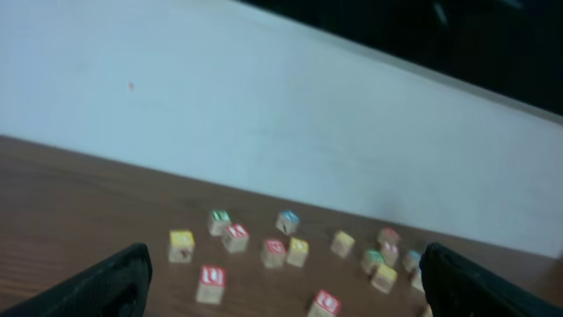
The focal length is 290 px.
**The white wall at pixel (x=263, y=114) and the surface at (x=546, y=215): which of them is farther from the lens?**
The surface at (x=546, y=215)

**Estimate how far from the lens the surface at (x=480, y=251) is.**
75.0 centimeters

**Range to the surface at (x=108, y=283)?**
7.3 centimeters

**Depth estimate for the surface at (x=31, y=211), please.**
40.7 centimeters

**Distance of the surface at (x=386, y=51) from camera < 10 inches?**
No

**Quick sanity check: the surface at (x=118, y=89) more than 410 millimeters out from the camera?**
Yes

